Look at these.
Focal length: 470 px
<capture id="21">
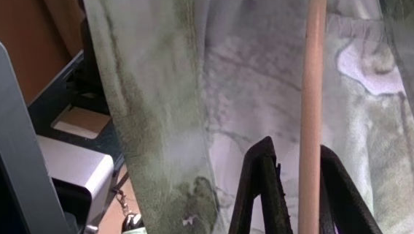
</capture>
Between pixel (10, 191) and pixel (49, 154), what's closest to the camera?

Pixel (10, 191)

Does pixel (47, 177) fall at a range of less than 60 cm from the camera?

Yep

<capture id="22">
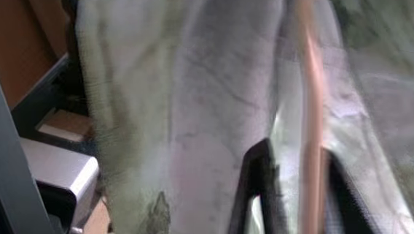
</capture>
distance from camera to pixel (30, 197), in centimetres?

42.7 cm

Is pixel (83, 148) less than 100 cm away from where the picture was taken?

Yep

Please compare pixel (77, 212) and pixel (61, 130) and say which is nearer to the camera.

Pixel (77, 212)

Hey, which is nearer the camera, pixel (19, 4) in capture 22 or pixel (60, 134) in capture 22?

Pixel (60, 134) in capture 22

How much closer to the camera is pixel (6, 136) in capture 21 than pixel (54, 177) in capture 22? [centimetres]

18.5 cm

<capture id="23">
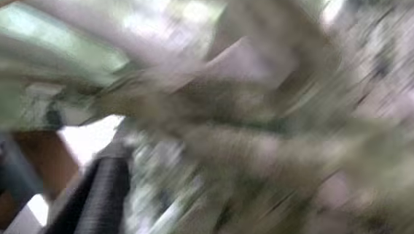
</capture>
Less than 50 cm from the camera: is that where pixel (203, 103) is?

Yep

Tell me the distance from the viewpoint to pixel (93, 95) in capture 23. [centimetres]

28.6 cm

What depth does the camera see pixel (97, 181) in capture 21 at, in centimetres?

52.6 cm

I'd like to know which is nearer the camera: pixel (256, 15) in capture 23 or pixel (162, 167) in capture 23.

Pixel (256, 15) in capture 23

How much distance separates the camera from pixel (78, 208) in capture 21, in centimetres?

51.4 cm

